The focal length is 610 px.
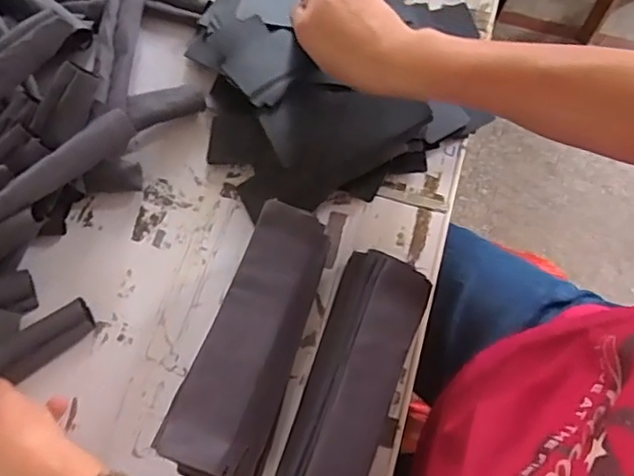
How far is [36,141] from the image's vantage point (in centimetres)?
48.1

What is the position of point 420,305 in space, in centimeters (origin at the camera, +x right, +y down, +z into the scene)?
(7.7, 4.9, 46.2)

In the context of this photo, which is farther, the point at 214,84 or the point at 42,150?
the point at 214,84

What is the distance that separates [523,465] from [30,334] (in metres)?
0.365

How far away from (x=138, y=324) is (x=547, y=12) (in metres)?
1.396

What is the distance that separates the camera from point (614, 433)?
0.294 metres

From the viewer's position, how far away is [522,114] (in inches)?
17.38

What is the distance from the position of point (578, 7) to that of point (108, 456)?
59.53 inches

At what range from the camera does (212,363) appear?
438 millimetres

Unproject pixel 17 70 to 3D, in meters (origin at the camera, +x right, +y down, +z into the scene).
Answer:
(-0.249, -0.140, 0.501)

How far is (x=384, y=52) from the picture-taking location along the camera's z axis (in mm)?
448

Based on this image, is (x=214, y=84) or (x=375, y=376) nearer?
(x=375, y=376)

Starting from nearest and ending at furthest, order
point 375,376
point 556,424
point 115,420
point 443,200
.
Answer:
point 556,424, point 375,376, point 115,420, point 443,200

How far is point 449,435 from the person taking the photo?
0.436 metres

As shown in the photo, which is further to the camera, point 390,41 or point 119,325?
point 119,325

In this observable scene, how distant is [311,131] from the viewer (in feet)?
1.682

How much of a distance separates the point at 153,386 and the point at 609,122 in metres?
0.395

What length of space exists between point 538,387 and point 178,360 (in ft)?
0.891

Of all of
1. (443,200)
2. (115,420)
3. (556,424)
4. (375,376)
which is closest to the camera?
(556,424)

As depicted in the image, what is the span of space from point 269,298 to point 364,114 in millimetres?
188

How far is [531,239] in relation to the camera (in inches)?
53.55

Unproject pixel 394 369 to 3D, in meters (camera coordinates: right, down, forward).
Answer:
(0.056, 0.092, 0.452)

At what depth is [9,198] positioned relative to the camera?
459mm
